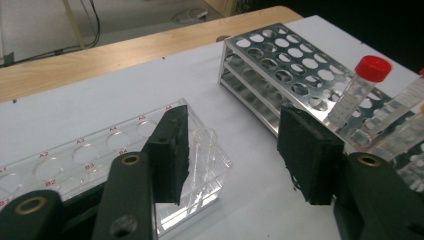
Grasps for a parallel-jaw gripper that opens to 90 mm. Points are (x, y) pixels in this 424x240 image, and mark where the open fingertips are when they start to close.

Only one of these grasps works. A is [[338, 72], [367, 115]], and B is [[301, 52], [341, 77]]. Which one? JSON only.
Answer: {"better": "A", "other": "finger_hits_object"}

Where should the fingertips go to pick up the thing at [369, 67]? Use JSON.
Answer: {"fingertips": [[329, 78], [377, 107]]}

